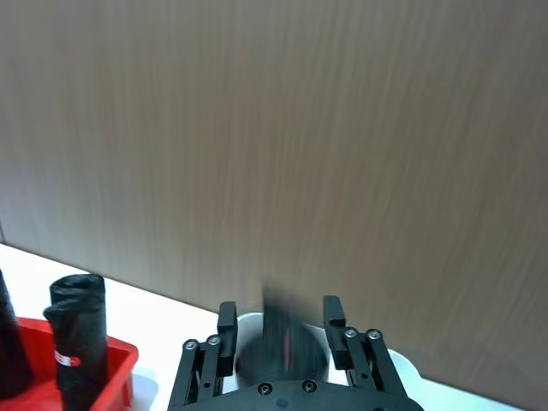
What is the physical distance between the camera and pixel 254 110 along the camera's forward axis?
1.171ft

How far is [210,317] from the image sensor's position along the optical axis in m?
0.51

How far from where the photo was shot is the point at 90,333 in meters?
0.31

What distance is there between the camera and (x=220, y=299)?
49.6 cm

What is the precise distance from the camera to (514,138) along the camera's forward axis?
282 millimetres

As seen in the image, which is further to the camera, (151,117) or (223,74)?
(151,117)

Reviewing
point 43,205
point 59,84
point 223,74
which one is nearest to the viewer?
point 223,74

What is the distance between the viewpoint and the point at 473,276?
34.5 centimetres

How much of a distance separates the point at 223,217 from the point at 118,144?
0.17 meters

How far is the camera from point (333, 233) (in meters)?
0.38

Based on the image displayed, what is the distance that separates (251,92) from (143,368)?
36.0 cm

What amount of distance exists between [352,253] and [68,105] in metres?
0.41

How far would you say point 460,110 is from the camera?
288 mm

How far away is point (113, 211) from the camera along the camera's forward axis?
490 mm

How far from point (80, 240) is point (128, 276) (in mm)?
97

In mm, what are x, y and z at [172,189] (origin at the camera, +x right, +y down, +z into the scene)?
(-130, -21, 439)

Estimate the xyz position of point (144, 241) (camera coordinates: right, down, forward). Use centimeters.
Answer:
(-18.9, 5.3, 49.6)

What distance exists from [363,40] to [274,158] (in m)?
0.14

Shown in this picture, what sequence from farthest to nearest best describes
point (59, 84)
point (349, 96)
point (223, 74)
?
1. point (59, 84)
2. point (223, 74)
3. point (349, 96)

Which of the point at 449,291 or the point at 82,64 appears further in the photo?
the point at 82,64

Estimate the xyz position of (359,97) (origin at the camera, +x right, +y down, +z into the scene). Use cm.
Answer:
(8.1, -10.2, 31.4)

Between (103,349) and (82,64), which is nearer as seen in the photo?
(103,349)

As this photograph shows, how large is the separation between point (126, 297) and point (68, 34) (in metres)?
0.37
